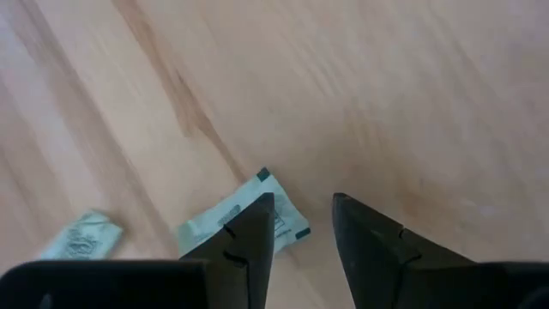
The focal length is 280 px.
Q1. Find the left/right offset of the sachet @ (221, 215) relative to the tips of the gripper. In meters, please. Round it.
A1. 0.03 m to the left, roughly.

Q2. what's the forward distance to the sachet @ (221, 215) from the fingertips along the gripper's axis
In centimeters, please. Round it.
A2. Looks like 1 cm.

